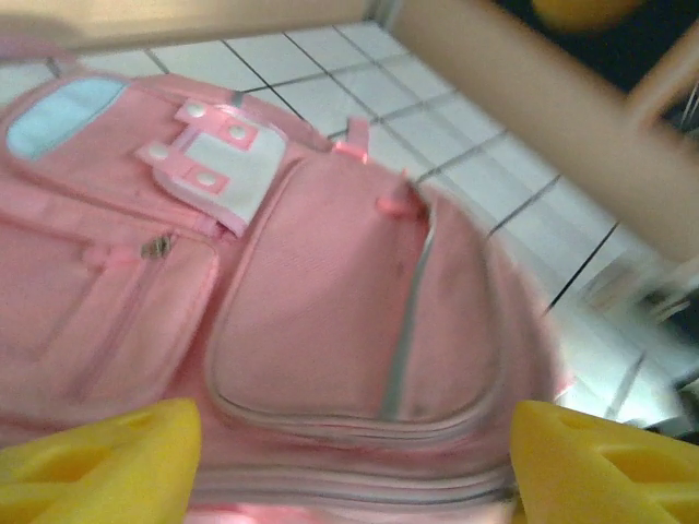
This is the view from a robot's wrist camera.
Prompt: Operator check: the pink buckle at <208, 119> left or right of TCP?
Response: left

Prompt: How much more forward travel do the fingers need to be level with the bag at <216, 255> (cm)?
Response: 15.6 cm

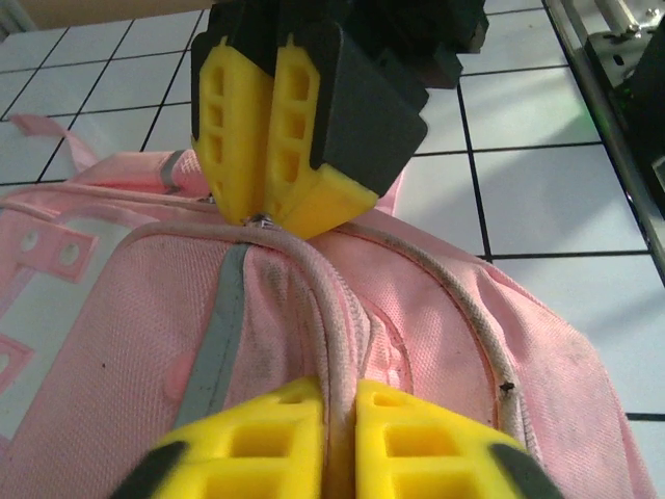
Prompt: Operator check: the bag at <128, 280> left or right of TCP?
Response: left

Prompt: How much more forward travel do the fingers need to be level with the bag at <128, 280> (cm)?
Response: 6.3 cm

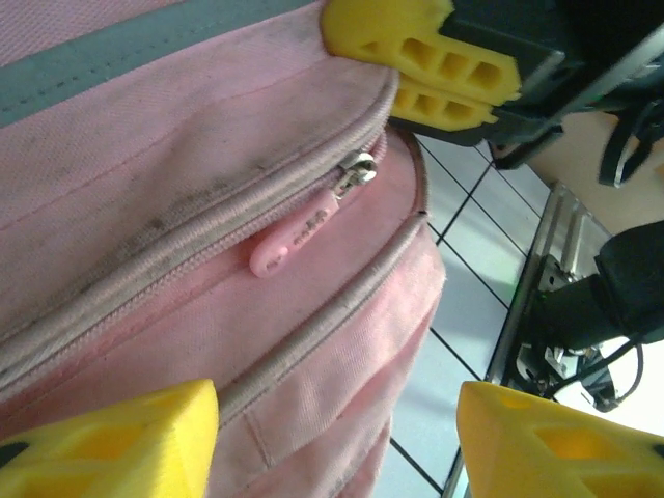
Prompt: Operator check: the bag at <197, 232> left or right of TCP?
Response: left

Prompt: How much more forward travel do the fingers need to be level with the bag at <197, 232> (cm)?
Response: 1.8 cm

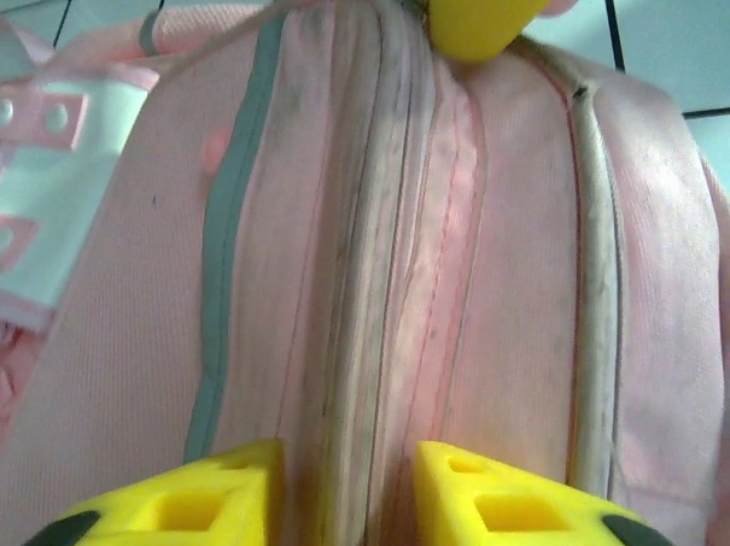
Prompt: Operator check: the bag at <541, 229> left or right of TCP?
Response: right

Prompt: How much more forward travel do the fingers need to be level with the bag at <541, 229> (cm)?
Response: 3.2 cm

